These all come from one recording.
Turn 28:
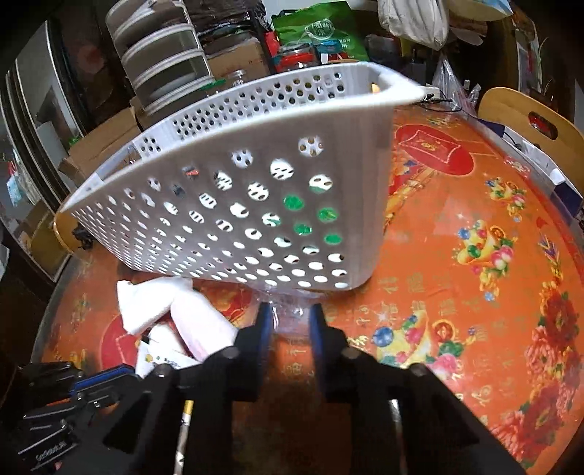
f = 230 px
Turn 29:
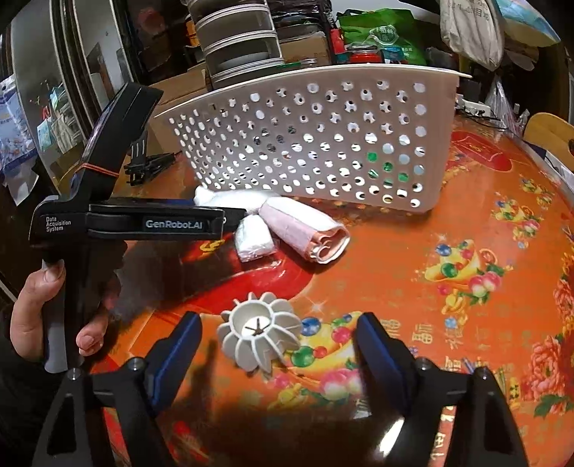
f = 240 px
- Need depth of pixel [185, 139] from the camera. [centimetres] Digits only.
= 22.1
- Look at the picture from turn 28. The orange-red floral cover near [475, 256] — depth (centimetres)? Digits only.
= 13.5
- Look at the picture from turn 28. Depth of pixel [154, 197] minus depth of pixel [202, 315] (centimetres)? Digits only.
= -4.5
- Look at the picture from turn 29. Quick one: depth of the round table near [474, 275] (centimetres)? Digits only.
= 12.8
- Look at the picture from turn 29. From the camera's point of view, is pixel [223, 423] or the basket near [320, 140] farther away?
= basket near [320, 140]
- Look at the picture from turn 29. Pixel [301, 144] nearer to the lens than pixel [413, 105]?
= Nope
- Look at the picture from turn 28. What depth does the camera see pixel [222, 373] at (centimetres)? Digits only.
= 6.7
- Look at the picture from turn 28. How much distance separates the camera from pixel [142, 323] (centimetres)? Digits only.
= 14.7
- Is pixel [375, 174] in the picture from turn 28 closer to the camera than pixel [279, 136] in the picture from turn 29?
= Yep
